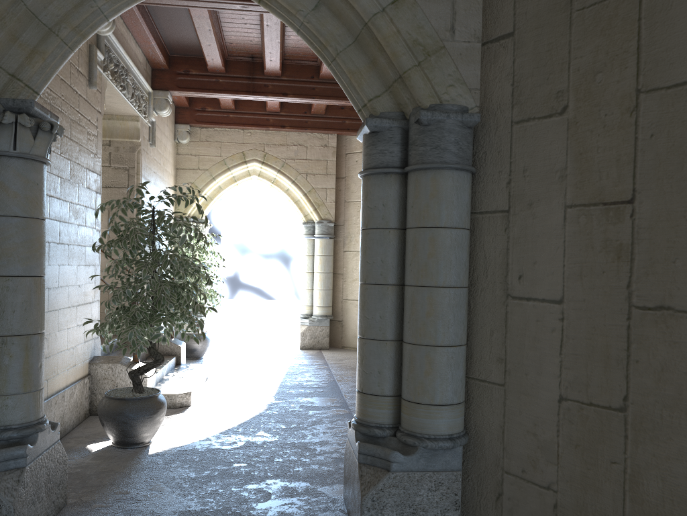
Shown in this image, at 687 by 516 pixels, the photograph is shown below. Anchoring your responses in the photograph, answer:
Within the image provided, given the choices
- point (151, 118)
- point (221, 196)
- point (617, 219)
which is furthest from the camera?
point (221, 196)

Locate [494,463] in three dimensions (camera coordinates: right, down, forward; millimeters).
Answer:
(599, 708, 2366)

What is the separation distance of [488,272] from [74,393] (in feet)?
9.74

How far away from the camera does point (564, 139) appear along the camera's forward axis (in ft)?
6.92

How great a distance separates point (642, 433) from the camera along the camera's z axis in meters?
1.88

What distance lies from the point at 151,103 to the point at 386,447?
195 inches

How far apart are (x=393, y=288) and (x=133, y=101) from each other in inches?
156

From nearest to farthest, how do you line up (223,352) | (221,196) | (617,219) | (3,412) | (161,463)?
(617,219) < (3,412) < (161,463) < (223,352) < (221,196)

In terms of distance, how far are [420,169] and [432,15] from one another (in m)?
0.60

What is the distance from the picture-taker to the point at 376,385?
8.16 feet

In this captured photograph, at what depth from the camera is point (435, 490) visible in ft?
7.70

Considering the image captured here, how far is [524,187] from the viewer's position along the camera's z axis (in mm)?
2249

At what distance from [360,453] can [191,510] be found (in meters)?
0.88

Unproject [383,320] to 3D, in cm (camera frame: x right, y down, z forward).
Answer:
(17, 14, 247)

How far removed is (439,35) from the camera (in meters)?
2.32

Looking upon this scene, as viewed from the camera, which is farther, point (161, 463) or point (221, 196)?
point (221, 196)

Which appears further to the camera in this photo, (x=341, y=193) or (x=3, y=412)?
(x=341, y=193)

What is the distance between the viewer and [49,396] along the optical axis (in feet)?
11.8

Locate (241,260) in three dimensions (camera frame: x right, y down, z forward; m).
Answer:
(-1.68, -0.42, 9.83)

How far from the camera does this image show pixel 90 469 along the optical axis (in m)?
3.21

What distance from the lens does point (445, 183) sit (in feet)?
7.58

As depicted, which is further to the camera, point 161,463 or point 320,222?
point 320,222

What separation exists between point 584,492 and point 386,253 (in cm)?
114
